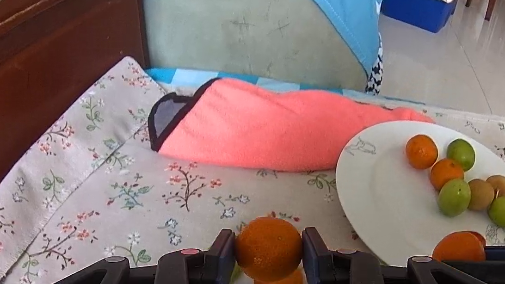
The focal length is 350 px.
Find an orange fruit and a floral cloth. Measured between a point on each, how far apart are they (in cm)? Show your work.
Orange fruit: pixel (269, 246), depth ≈ 13.4 cm
Floral cloth: pixel (89, 194), depth ≈ 27.9 cm
Difference in the image plane ≈ 16.2 cm
Depth difference = 27.9 - 13.4 = 14.5 cm
Total distance = sqrt(difference in the image plane^2 + depth difference^2) = sqrt(16.2^2 + 14.5^2) = 21.7 cm
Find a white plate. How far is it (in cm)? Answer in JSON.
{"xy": [387, 200], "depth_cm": 28.0}
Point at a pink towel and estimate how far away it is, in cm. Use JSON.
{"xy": [233, 123], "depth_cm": 32.2}
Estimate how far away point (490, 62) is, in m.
1.383
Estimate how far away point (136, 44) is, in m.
0.437
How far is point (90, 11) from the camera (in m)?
0.320
